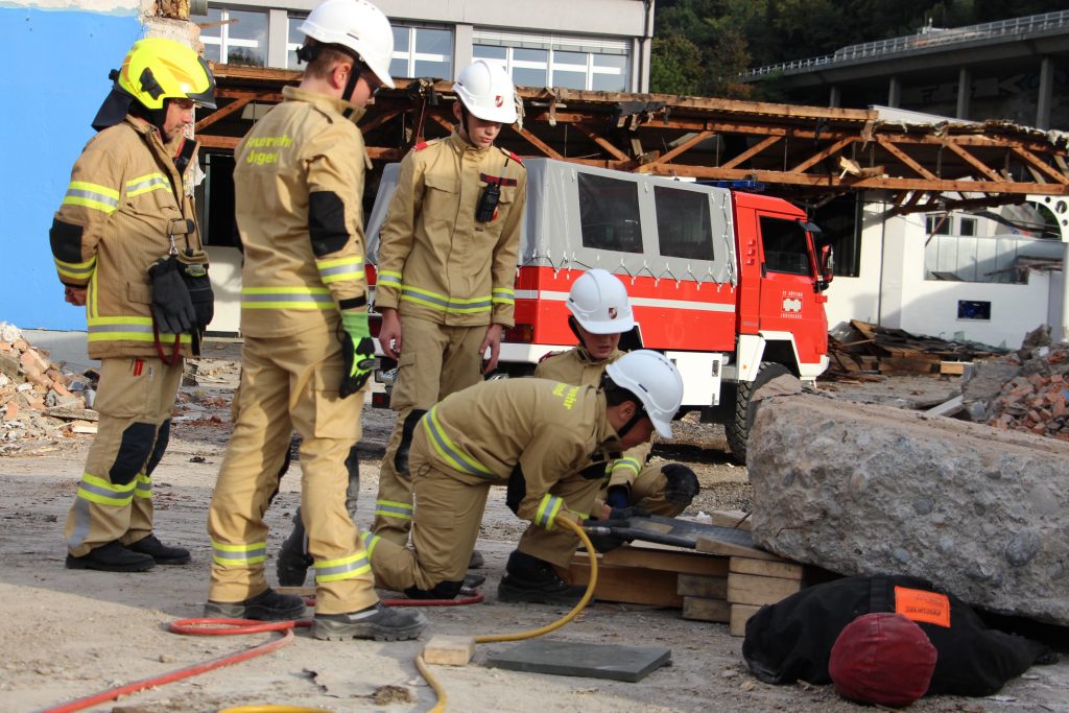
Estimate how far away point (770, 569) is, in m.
4.570
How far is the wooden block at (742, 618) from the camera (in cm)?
457.0
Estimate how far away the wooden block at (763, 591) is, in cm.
457.8
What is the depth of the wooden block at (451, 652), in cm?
384.0
